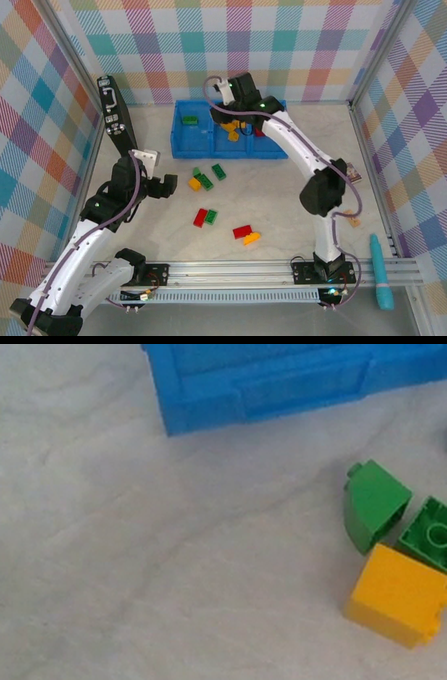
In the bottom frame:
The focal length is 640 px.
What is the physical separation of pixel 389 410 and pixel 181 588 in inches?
6.38

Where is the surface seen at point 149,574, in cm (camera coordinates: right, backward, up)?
(-3.9, -33.9, -3.3)

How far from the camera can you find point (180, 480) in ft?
1.188

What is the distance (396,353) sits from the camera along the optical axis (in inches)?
12.77

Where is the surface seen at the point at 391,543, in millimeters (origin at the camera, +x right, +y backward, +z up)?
(90, -336, -17)

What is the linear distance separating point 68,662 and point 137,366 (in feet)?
0.605

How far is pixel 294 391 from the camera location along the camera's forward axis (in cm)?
33.6

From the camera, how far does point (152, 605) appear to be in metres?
0.332

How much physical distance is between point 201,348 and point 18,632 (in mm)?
199

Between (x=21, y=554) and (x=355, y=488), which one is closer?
(x=355, y=488)

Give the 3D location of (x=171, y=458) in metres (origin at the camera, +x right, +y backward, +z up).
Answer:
(-0.029, -0.368, 0.031)

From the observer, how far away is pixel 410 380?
349 millimetres

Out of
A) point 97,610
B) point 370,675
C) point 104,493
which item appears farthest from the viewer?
point 104,493

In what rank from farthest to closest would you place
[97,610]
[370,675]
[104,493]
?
[104,493] → [97,610] → [370,675]

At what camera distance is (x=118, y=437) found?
0.377m

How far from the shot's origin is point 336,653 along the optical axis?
0.315 metres

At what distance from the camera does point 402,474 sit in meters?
0.355

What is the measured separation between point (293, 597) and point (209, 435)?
109 mm

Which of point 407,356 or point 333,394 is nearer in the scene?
point 407,356

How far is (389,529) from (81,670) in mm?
174

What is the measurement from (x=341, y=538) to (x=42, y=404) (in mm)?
196

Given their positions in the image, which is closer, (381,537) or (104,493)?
(381,537)

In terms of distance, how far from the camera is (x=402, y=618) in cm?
29.0
